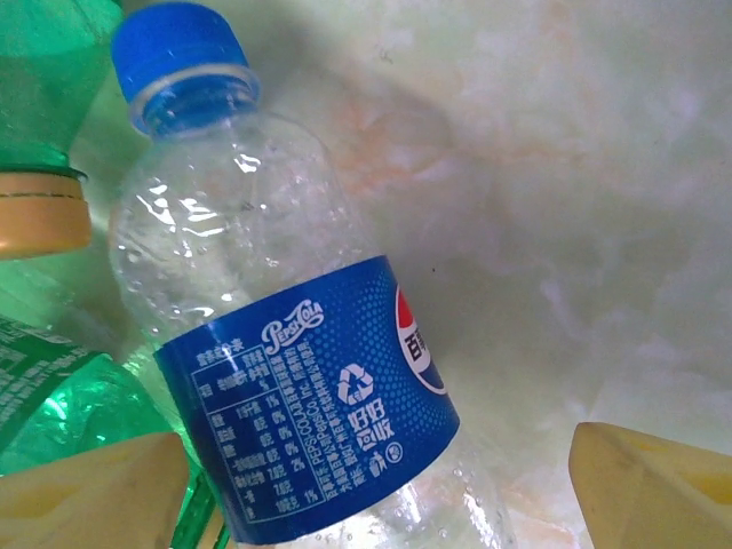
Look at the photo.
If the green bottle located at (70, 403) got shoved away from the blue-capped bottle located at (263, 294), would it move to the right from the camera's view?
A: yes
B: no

B

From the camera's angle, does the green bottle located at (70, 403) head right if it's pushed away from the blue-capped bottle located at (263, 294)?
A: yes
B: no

B

